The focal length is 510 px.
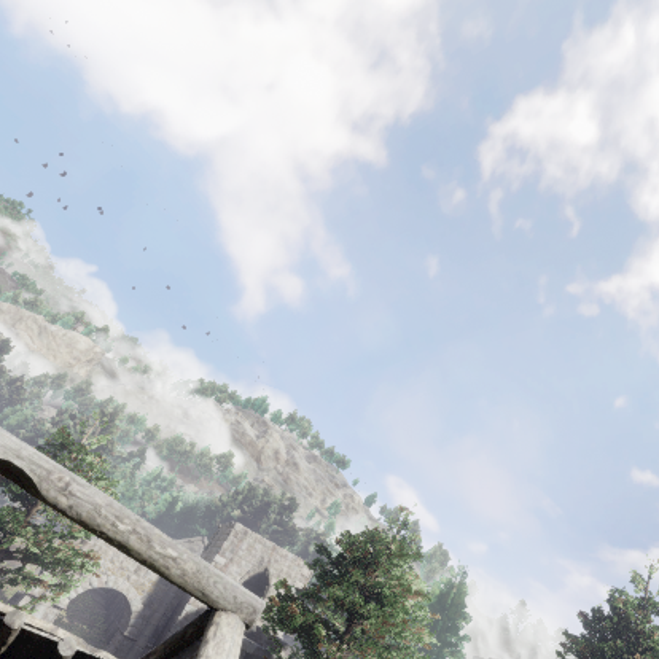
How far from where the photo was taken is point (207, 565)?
673 cm

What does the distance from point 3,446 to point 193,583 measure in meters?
2.80

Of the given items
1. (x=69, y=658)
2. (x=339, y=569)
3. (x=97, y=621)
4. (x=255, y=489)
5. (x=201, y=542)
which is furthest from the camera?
(x=255, y=489)

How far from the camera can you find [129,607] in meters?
29.8

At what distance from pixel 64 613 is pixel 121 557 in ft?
41.2

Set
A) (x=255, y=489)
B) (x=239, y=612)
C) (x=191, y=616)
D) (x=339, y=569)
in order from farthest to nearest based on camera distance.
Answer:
(x=255, y=489), (x=191, y=616), (x=339, y=569), (x=239, y=612)

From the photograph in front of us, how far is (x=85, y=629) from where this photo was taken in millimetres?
36001

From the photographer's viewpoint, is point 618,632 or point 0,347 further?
point 0,347

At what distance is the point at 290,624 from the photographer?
1284 centimetres

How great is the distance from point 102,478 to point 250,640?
13830 mm

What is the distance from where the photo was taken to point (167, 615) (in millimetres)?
30030

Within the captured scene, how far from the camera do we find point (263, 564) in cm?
3045

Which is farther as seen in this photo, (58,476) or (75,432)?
(75,432)

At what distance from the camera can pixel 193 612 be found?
2824 centimetres

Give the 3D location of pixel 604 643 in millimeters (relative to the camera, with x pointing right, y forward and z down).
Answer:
(9297, 14926, 10692)

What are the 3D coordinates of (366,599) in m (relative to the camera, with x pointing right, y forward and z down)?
(1.15, 14.36, 8.18)

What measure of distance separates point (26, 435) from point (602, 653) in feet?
192

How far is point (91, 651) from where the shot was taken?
809cm

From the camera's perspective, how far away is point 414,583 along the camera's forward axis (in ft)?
47.0

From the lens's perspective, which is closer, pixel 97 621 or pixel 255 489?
pixel 97 621

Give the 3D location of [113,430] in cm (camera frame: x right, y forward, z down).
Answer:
(-2285, 5790, 1156)

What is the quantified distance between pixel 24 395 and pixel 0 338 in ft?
56.1

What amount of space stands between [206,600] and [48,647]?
3.54 metres
